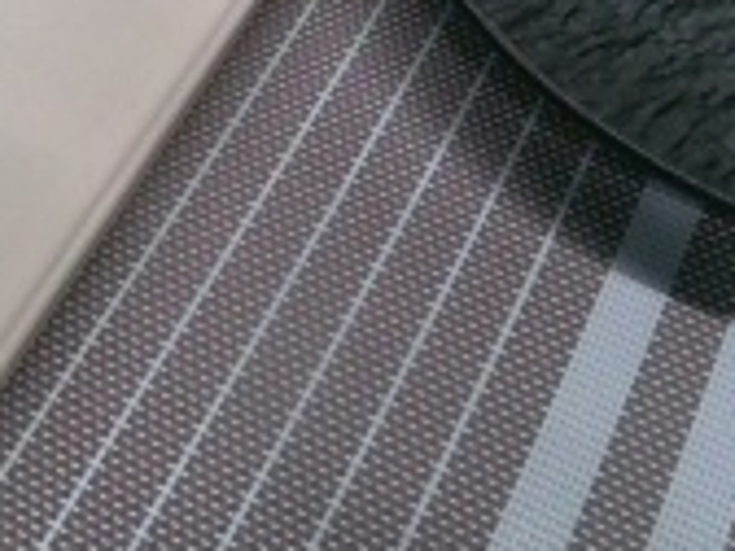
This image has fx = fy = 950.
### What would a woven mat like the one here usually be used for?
protecting a table under dishes

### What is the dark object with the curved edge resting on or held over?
It is on or just above a woven mat in brownish grey and pale tones.

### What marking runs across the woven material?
pale stripes, some thin and some wide

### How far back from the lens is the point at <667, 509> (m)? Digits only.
0.167

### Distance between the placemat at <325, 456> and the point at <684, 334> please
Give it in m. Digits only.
0.069

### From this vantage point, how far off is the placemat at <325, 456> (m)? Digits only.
0.164

